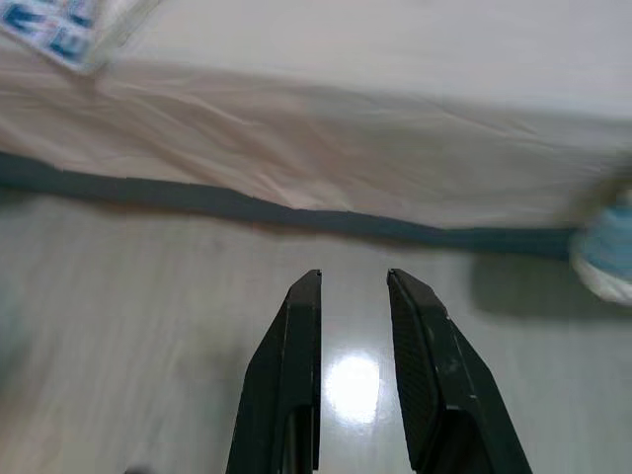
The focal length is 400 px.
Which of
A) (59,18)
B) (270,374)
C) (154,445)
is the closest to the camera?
(270,374)

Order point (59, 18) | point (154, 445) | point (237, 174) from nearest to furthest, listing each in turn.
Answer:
point (59, 18), point (237, 174), point (154, 445)

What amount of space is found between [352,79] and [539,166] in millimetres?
239

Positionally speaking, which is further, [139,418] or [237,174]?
[139,418]

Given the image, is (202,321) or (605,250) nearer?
(605,250)

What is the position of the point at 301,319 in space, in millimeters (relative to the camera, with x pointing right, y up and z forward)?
(-3, -18, 82)

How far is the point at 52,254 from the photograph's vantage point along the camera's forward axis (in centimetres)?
81.0

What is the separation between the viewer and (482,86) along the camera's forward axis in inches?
16.07

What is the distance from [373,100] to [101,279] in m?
0.645

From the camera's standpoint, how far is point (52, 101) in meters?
0.473

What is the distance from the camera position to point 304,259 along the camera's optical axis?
0.782 meters

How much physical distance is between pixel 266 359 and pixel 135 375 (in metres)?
0.739

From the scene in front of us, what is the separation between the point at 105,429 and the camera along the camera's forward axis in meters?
0.675

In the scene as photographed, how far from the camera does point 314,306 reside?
86 mm

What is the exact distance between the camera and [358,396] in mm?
691

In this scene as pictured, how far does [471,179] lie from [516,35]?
16.2cm

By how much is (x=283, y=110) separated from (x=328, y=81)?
0.193ft

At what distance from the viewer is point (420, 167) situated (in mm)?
487

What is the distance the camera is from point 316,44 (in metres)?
0.426

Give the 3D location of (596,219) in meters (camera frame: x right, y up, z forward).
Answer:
(0.302, 0.014, 0.427)

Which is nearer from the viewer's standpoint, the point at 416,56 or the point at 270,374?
the point at 270,374

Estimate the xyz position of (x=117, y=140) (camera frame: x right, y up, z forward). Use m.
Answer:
(-0.263, 0.121, 0.524)

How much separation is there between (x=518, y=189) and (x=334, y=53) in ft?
0.917
